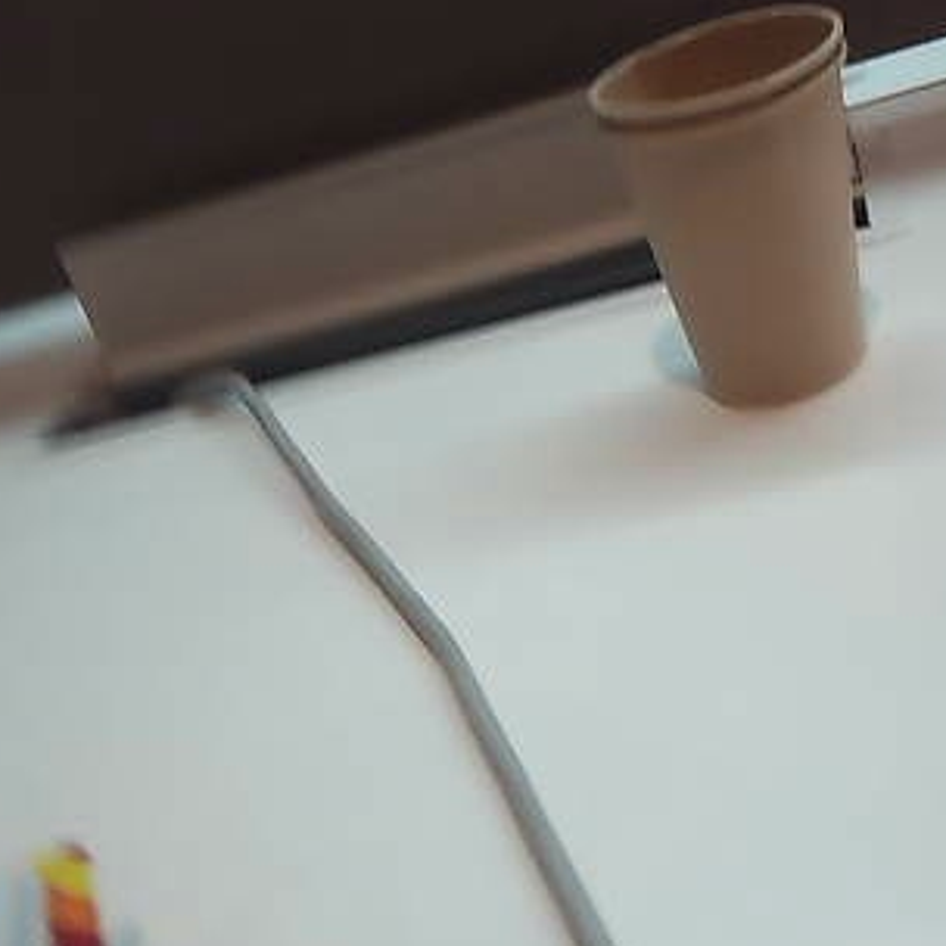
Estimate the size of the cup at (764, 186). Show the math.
Actual span ≈ 11.5 cm
Edge pixels: (701, 27), (841, 377)
Span in the image = √((841 − 701)² + (377 − 27)²) = 377 px
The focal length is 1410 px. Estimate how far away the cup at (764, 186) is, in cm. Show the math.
Distance from the camera = focal length × actual span ÷ span in the image = 1410 × 11.5 ÷ 377 = 43.0 cm
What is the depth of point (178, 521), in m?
0.527
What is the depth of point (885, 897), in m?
0.272
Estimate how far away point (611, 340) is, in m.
0.528
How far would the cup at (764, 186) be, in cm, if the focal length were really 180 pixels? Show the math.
Distance from the camera = focal length × actual span ÷ span in the image = 180 × 11.5 ÷ 377 = 5.5 cm
